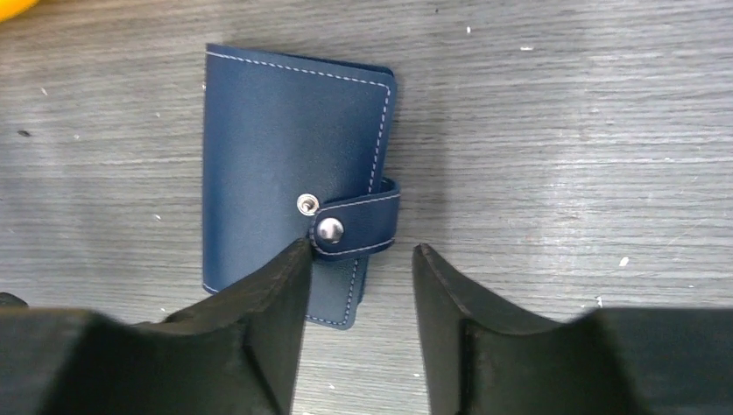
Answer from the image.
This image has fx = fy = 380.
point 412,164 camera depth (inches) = 6.1
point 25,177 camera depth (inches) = 7.7
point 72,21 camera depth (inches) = 6.6
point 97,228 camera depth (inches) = 7.7
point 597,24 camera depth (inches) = 5.1
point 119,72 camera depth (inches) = 6.7
